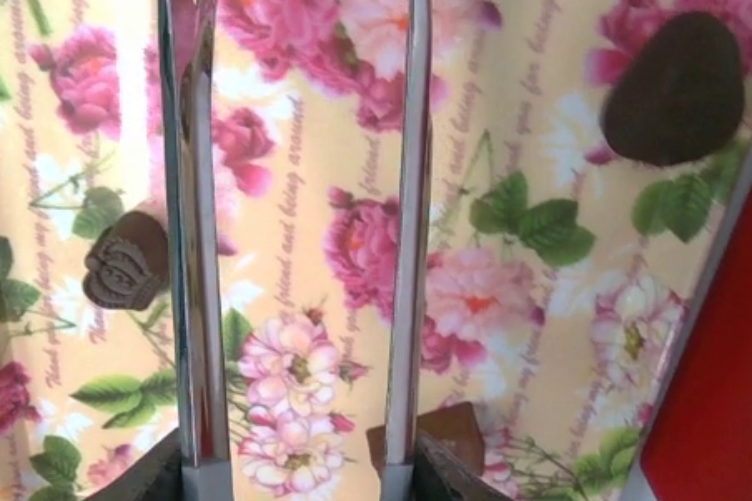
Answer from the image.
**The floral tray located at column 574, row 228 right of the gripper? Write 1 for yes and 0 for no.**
1

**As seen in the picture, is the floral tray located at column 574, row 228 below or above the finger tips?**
above

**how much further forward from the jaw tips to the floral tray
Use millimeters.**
74

